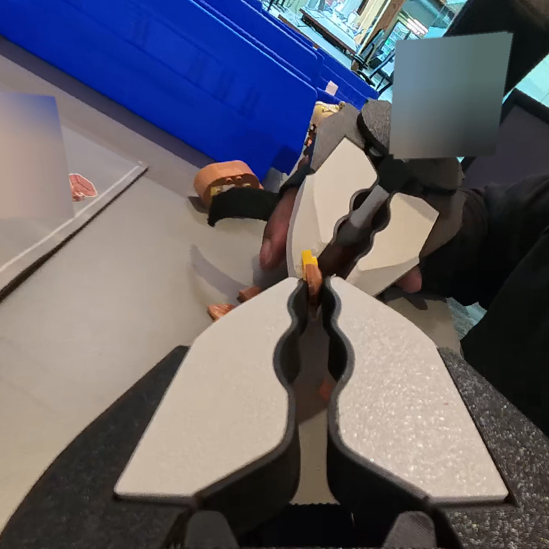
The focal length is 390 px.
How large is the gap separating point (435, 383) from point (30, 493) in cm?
7.6

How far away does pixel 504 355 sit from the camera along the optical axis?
1.022 feet

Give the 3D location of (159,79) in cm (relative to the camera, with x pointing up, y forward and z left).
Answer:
(15.5, 35.3, 8.9)

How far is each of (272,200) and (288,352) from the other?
0.516 ft

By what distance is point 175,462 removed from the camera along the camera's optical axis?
0.219 ft

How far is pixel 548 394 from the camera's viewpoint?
256mm

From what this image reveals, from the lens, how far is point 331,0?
210.01 inches

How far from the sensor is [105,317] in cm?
19.7

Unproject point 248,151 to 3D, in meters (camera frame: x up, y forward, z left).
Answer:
(0.109, 0.378, 0.019)

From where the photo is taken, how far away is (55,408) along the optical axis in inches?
6.08

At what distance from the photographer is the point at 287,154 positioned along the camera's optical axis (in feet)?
1.224

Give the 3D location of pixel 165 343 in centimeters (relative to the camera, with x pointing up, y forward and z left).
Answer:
(-3.6, 20.2, 5.3)

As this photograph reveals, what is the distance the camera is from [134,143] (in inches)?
13.24

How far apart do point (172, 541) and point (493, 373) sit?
33.5 centimetres

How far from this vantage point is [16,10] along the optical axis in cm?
33.9

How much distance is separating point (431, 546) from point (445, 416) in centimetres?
2.6

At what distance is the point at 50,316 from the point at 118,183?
0.409 ft
